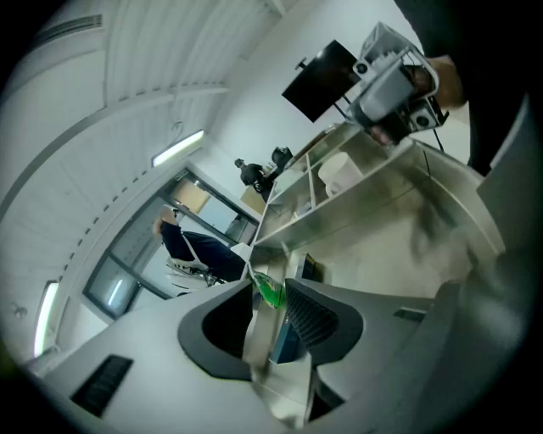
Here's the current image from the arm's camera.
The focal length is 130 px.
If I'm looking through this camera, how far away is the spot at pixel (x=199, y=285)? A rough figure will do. 102 cm
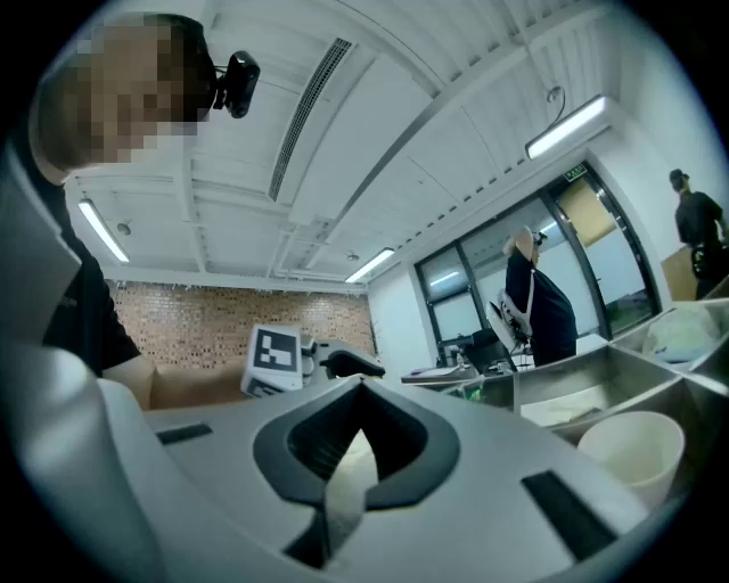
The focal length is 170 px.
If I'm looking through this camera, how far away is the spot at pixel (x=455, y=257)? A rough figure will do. 301 cm
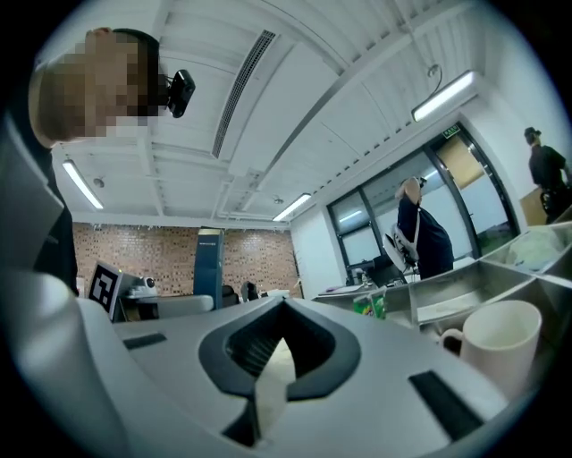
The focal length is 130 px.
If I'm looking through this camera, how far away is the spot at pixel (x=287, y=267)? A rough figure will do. 407 cm
